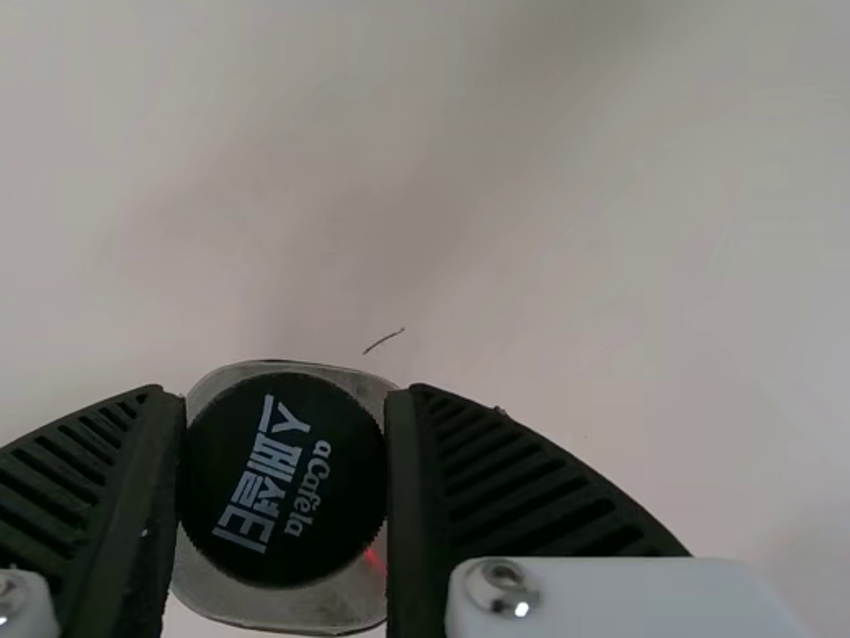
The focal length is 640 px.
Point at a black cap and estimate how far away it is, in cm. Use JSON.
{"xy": [285, 483], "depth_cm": 11.2}
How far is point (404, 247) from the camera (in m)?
0.311
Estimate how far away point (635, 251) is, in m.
0.311
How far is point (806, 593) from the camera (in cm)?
26.2
